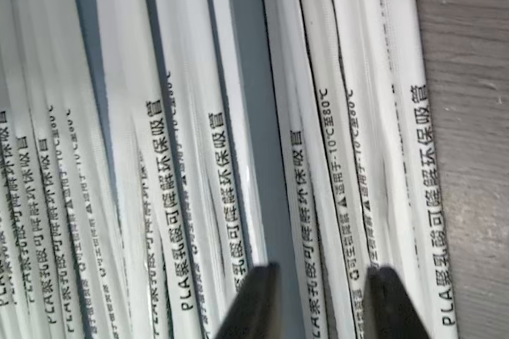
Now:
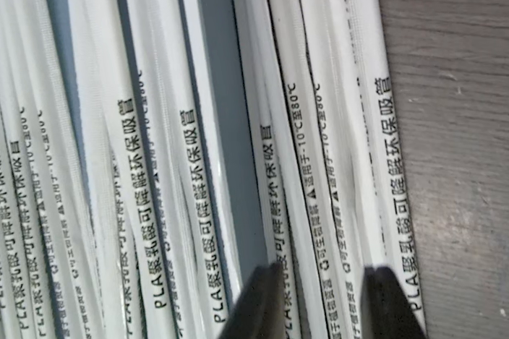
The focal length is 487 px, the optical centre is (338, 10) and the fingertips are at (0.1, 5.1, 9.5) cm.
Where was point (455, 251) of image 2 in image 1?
[492, 266]
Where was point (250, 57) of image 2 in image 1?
[281, 61]
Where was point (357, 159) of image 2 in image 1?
[390, 168]
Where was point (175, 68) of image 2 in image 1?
[204, 70]
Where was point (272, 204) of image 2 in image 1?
[302, 211]
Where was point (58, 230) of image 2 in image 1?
[86, 228]
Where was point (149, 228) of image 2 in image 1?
[176, 231]
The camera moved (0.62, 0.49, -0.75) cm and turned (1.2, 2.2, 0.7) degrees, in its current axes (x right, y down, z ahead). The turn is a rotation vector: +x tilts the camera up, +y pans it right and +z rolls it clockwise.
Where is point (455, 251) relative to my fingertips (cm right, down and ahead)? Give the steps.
Match in image 1: (492, 266)
Lens distortion: small
Without the rotation = (492, 266) rotated by (-1.2, -2.2, -0.7) degrees = (476, 274)
Parallax in y = 274 − 251 = 23 px
Pixels from centre = 274 − 10 = 264 px
Depth = (focal length × move down − pixels from centre × move ahead) ÷ parallax = (487 × 0.49 − 264 × (-0.75)) ÷ 23 = (238.63 − (-198)) ÷ 23 = 436.63 ÷ 23 = 19.0 cm
Right of the camera ≈ 4.6 cm
Down from the camera ≈ 8.8 cm
Offset = (right, down, depth) − fingertips = (4.6, 8.8, 19.0) − (0.1, 5.1, 9.5) = (4.5, 3.7, 9.5) cm
Would the fingertips close on that exact spot? no
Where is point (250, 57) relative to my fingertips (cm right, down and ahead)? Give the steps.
Match in image 1: (281, 61)
Lens distortion: small
Without the rotation = (281, 61) rotated by (-1.2, -2.2, -0.7) degrees = (262, 72)
Parallax in y = 72 − 57 = 15 px
Pixels from centre = 72 − 10 = 62 px
Depth = (focal length × move down − pixels from centre × move ahead) ÷ parallax = (487 × 0.49 − 62 × (-0.75)) ÷ 15 = (238.63 − (-46.5)) ÷ 15 = 285.13 ÷ 15 = 19.0 cm
Right of the camera ≈ -3.5 cm
Down from the camera ≈ 1.7 cm
Offset = (right, down, depth) − fingertips = (-3.5, 1.7, 19.0) − (0.1, 5.1, 9.5) = (-3.6, -3.4, 9.5) cm
Would the fingertips close on that exact spot? no
